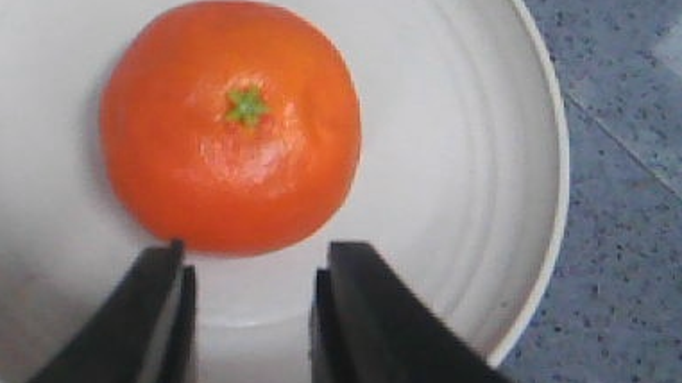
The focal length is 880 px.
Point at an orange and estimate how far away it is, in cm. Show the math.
Location: (228, 108)
Opposite edges: (101, 127), (358, 127)
Size in the image = 358 − 101 = 257 px
True size ≈ 6.7 cm
Depth = focal length × true size ÷ size in the image = 880 × 6.7 ÷ 257 = 22.9 cm
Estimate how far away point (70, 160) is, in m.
0.260
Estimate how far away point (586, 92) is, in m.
0.303
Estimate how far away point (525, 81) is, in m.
0.276
